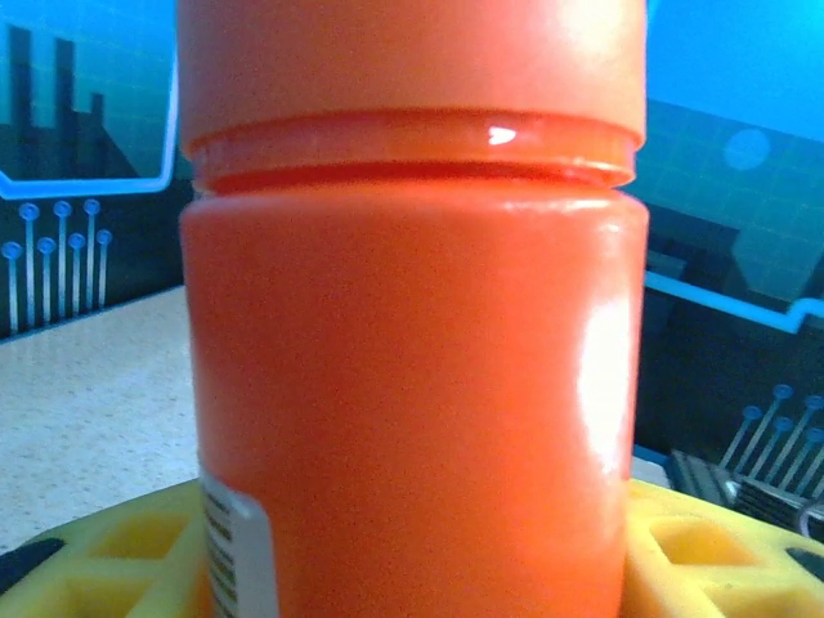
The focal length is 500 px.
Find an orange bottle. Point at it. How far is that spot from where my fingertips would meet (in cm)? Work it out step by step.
Where the fingertips would meet: at (418, 492), depth ≈ 9.3 cm
Orange bottle: at (413, 243), depth ≈ 4.3 cm
Ahead = object depth - fingertip depth = 4.3 - 9.3 = -5.0 cm
Right of the fingertips ≈ -0.1 cm
Down from the fingertips ≈ -4.0 cm
Distance = √(ahead² + right² + down²) = √((-5.0)² + (-0.1)² + (-4.0)²) = 6.4 cm
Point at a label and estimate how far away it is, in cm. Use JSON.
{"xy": [238, 533], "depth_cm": 5.2}
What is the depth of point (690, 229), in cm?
59.2
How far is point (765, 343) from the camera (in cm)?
59.6
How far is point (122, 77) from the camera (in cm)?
56.3
